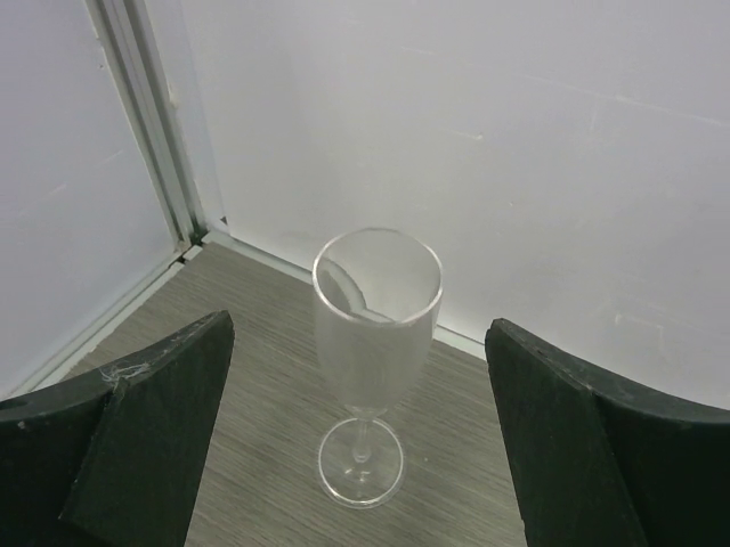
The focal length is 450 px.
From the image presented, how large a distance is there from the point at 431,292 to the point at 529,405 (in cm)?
7.7

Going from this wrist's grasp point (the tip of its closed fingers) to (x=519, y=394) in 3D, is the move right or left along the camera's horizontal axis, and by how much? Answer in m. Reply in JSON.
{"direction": "right", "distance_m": 0.043}

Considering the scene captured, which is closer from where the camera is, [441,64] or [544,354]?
[544,354]

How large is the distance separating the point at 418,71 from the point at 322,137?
0.328ft

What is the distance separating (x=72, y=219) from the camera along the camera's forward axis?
1.290 feet

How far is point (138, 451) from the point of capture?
0.088 meters

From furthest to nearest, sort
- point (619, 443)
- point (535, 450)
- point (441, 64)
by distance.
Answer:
1. point (441, 64)
2. point (535, 450)
3. point (619, 443)

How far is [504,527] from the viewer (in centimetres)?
30.7

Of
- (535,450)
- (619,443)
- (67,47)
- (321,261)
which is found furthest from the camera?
(67,47)

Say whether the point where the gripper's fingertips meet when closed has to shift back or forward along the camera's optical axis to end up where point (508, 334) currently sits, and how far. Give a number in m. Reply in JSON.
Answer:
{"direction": "back", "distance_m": 0.020}

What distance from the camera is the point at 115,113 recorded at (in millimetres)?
391

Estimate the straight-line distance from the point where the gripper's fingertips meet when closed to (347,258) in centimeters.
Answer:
5.0

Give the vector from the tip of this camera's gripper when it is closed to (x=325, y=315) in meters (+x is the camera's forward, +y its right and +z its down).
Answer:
(0.023, -0.013, -0.002)

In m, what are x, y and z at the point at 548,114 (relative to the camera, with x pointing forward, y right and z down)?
(0.266, 0.109, -0.097)

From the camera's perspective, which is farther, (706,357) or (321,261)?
(706,357)

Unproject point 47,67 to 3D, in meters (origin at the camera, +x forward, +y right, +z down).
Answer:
(0.328, -0.236, -0.155)

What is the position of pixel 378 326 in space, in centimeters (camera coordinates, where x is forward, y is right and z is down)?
(16.2, 0.5, 1.8)

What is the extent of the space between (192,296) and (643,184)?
1.245 ft

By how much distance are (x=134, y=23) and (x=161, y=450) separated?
1.215 ft

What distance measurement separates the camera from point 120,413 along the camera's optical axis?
0.081 meters

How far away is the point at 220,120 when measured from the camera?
0.395 metres

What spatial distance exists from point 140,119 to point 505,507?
1.448 feet

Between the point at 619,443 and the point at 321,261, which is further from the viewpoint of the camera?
the point at 321,261

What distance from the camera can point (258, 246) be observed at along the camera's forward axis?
0.489 metres

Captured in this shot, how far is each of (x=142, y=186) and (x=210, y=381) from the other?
38.4 cm

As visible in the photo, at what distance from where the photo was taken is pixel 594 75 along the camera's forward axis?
24.2 centimetres

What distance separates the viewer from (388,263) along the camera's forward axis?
19.6cm
